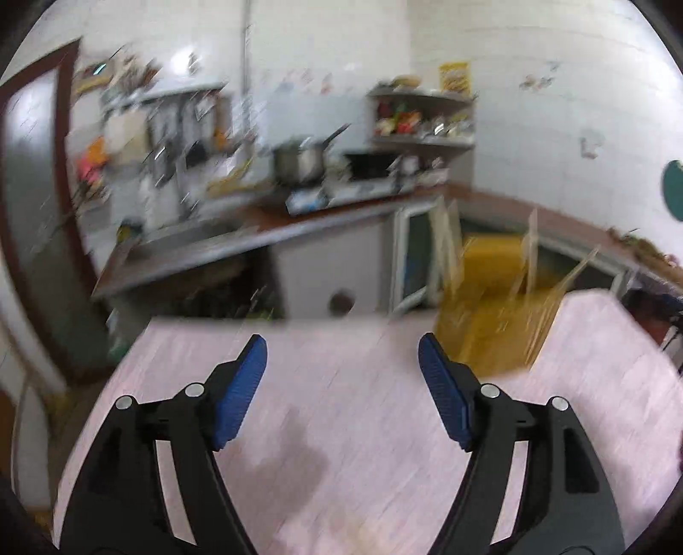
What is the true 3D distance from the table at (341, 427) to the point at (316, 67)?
about 1666 millimetres
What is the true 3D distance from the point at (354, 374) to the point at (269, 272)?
about 675 millimetres
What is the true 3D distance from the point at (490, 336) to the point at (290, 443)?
about 240 millimetres
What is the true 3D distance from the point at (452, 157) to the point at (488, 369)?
about 1807 millimetres
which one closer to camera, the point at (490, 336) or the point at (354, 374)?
the point at (490, 336)
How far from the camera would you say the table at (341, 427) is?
about 252 millimetres
